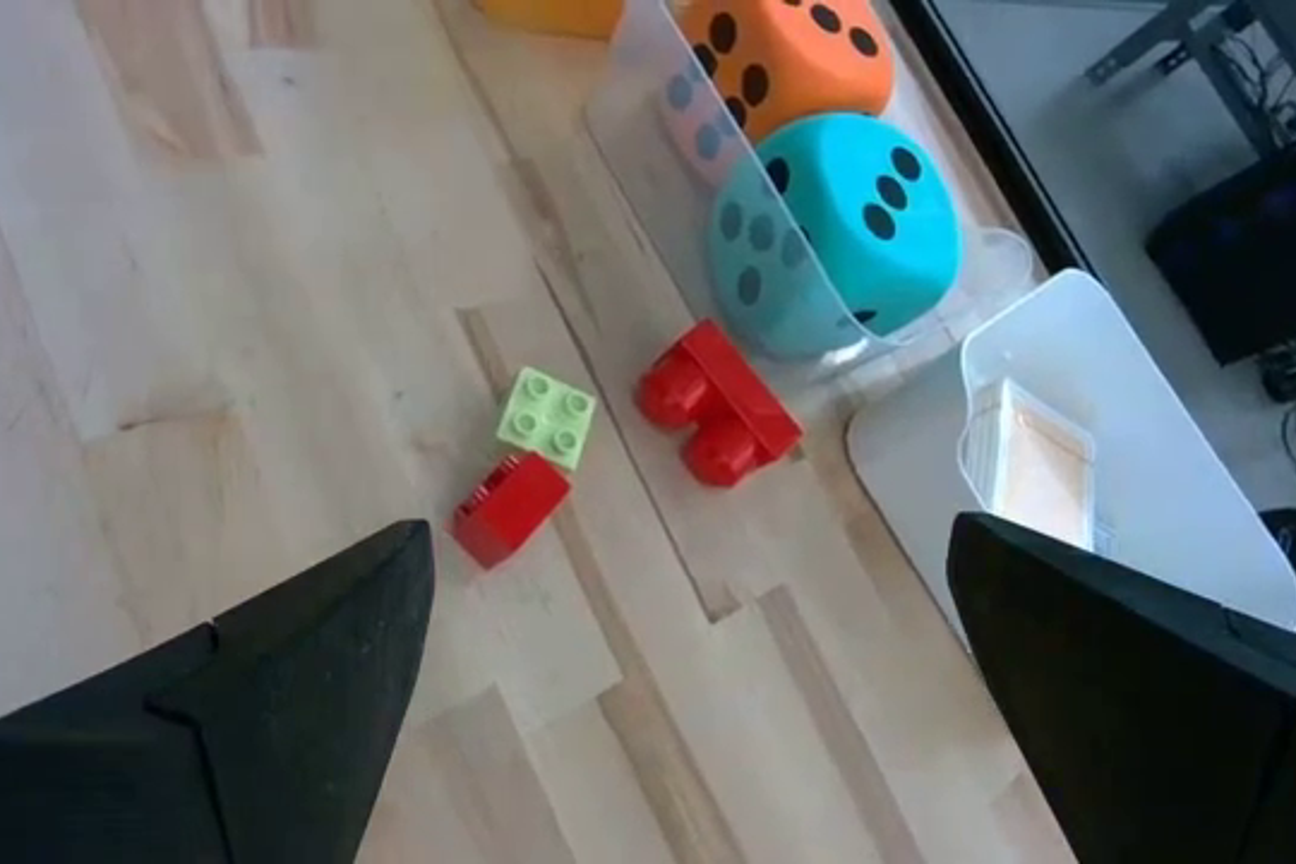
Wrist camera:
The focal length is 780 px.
In a 1x2 grid whose cells are indexed by increasing x, which cell contains the teal die at pixel (867, 214), column 0 or column 1?
Answer: column 1
In which direction, leftward or rightward from the camera, would a sideways sweep of the green block at pixel (548, 411) bring it into contact with the orange die at pixel (798, 61)?
Answer: rightward
To help a person at the camera spot the orange die at pixel (798, 61), should I tell them it's left or right of the small red block at pixel (514, 500)?
Answer: right
Would shifting the teal die at pixel (867, 214) a little to the right in the picture bring it closer to the green block at pixel (548, 411) there?
Answer: no
